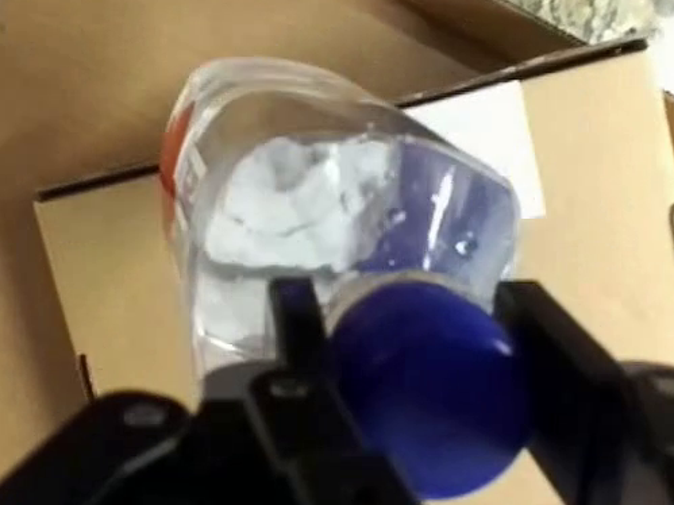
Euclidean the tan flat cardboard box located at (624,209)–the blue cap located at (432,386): 24.5 cm
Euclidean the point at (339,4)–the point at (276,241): 22.9 cm
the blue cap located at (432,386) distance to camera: 15.3 cm
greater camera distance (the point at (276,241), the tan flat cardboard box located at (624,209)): The tan flat cardboard box located at (624,209)
